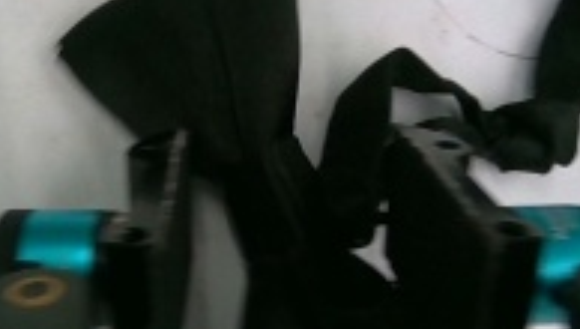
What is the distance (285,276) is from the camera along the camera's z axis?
0.097m

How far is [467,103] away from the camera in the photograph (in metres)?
0.123

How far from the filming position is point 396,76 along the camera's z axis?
11.9cm

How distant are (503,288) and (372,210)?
0.030 meters

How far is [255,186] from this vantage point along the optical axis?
0.098 metres

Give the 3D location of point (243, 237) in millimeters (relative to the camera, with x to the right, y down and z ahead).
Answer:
(-7, 11, 99)

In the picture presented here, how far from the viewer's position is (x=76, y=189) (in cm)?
10.4

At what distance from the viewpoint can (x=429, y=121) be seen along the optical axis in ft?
0.389

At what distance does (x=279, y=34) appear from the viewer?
0.342 feet

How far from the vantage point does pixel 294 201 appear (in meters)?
0.099

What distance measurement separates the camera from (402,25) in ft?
0.457

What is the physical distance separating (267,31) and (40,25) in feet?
0.136

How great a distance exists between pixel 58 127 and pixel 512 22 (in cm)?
10.2

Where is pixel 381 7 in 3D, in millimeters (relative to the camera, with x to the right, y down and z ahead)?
(19, -33, 138)

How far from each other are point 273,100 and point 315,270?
2.7 cm

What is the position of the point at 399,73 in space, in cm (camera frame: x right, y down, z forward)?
(1.9, -1.6, 12.0)

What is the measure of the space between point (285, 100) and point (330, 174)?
0.045 feet
